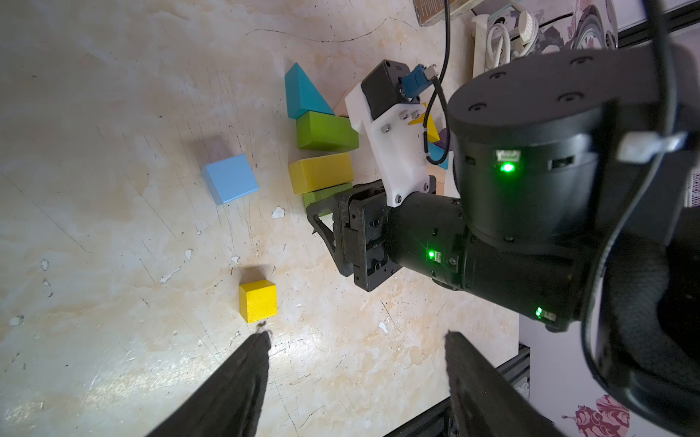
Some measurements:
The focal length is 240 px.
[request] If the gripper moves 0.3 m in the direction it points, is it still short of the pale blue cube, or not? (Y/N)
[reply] N.
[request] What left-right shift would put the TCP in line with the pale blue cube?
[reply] It's 0.095 m left.
